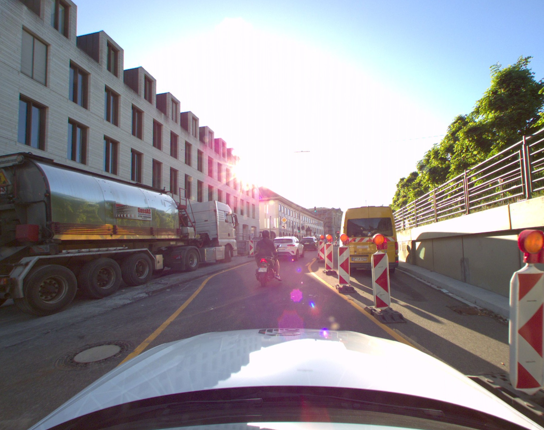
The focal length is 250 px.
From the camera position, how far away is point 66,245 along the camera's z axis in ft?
20.9

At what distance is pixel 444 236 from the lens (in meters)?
7.68

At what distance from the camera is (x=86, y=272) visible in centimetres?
627

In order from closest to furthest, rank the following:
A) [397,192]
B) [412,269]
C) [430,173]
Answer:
[412,269], [430,173], [397,192]

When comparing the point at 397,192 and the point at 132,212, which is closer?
the point at 132,212

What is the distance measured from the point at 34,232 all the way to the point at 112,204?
6.91ft

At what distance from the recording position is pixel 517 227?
4.63 metres

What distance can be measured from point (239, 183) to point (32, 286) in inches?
1437

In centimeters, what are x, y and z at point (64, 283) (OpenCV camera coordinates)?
(-475, 155, 573)

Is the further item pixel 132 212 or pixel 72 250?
pixel 132 212

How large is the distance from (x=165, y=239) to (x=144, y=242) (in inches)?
56.7

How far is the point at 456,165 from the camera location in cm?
1702

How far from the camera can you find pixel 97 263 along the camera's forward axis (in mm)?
6473

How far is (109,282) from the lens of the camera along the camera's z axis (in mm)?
6854

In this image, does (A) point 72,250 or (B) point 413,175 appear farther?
(B) point 413,175

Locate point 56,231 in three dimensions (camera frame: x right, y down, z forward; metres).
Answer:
(-4.90, 0.38, 5.77)

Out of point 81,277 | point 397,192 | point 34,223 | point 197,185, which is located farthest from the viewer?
point 397,192

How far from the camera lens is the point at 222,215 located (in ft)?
46.6

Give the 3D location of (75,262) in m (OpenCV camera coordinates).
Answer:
(-5.06, 1.21, 6.46)

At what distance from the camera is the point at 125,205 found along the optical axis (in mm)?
7700

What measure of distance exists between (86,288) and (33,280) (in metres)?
1.31

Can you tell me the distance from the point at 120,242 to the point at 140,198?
156 centimetres

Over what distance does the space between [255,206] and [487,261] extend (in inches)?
1660
